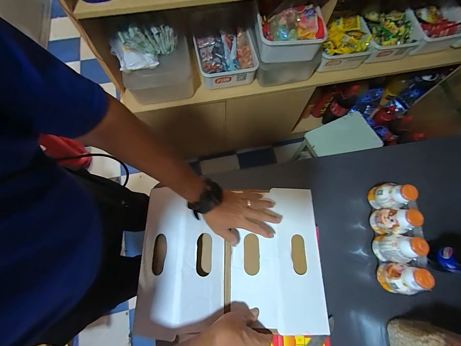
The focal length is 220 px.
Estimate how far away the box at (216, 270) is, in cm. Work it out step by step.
Edge pixels: (139, 268), (321, 268)
Actual size ≈ 40.4 cm
Size in the image = 321 - 139 = 182 px
Distance from the camera = focal length * actual size / size in the image = 220 * 40.4 / 182 = 48.8 cm
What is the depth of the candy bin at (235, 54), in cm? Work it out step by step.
Edge pixels: (197, 64), (257, 53)
Actual size ≈ 24.5 cm
Size in the image = sqrt((257 - 197)^2 + (64 - 53)^2) = 61 px
Distance from the camera = focal length * actual size / size in the image = 220 * 24.5 / 61 = 88.4 cm
